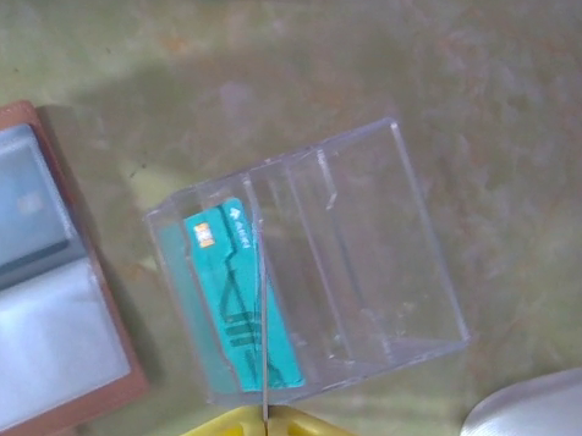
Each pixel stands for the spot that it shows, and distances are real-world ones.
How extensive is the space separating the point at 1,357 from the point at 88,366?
4.0 centimetres

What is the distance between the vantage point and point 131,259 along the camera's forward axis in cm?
24.0

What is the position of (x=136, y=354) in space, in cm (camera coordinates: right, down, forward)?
(-7.9, 7.0, 23.6)

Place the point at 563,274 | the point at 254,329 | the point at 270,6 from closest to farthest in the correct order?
the point at 254,329 < the point at 270,6 < the point at 563,274

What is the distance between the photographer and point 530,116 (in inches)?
11.61

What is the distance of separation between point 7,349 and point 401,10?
0.277 m

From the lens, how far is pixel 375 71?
0.277m

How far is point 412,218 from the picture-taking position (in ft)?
0.897

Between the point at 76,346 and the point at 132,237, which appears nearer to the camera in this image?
the point at 76,346

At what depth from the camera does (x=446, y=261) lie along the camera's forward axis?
276 millimetres

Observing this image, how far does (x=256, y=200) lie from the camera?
0.820 feet

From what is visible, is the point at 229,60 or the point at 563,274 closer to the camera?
the point at 229,60

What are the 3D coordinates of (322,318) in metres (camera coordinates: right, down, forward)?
(0.017, 0.054, 0.257)

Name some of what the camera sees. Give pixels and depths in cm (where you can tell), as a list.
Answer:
- credit cards (231, 298): 21.9 cm
- clear plastic tray (377, 255)

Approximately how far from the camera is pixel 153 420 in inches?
9.22

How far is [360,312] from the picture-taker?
262mm

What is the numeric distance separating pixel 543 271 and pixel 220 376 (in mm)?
197

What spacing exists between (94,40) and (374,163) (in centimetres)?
16.3
